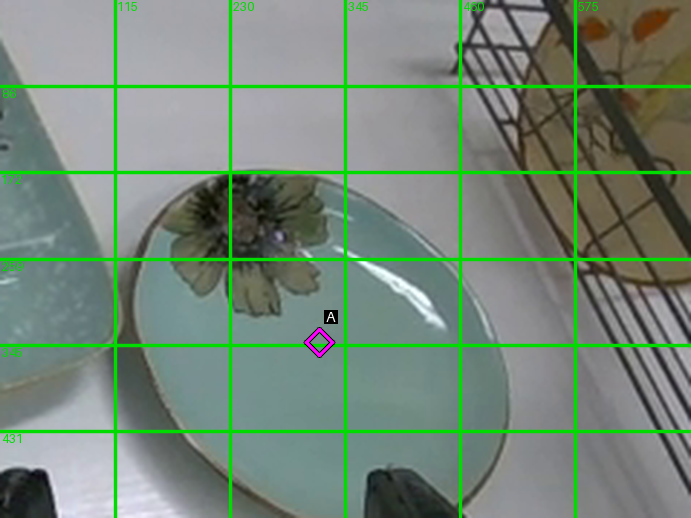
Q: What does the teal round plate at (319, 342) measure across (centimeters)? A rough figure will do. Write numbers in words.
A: twenty centimetres
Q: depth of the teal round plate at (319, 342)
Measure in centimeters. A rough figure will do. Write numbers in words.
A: fifty-five centimetres
